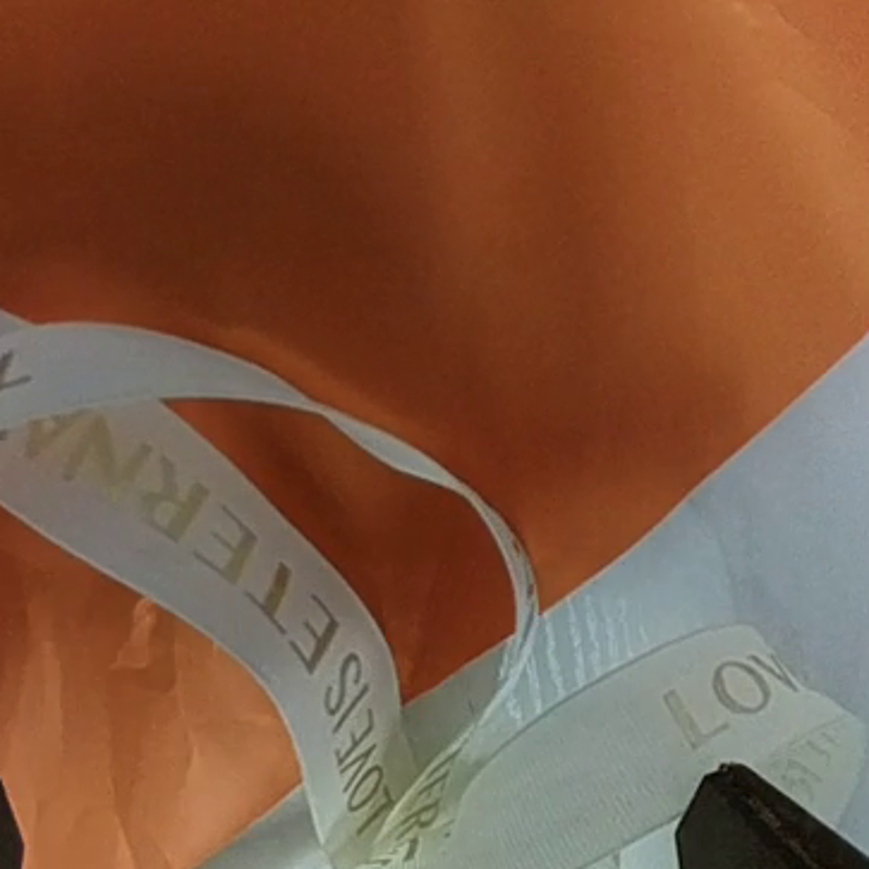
### What left-right shift would put the TCP in line with the orange paper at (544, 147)?
A. 2.7 cm right B. 2.7 cm left
A. 2.7 cm right

### How far in the gripper's pointing direction does the orange paper lie beyond the fingertips?
A. 6.0 cm B. 2.8 cm C. 1.3 cm D. 12.8 cm
A. 6.0 cm

